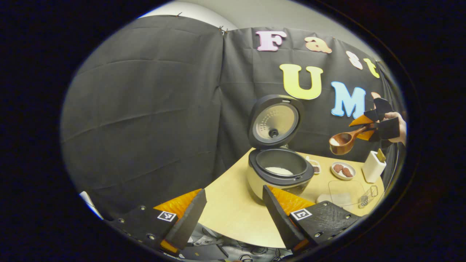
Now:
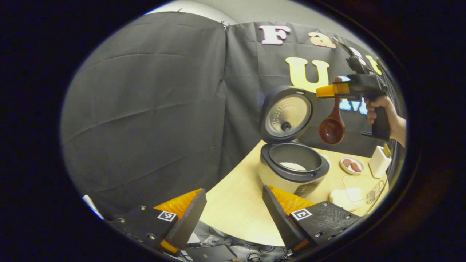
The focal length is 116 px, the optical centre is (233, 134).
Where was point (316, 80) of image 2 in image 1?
[309, 87]
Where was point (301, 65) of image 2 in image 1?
[295, 72]
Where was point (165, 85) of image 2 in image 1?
[163, 91]
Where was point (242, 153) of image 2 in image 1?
[235, 157]
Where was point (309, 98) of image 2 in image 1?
[296, 106]
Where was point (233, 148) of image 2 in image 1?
[228, 152]
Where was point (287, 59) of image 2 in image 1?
[281, 65]
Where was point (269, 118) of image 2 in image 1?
[257, 126]
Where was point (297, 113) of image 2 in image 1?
[284, 120]
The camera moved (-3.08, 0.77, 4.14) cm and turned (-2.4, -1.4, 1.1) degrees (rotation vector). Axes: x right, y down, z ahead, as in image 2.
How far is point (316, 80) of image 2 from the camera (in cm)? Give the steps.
Match in image 1: (309, 87)
Lens distortion: too large to triangulate
Estimated depth: about 65.0 cm
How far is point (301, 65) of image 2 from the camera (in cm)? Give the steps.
Match in image 1: (295, 72)
Lens distortion: too large to triangulate
Estimated depth: about 66.3 cm
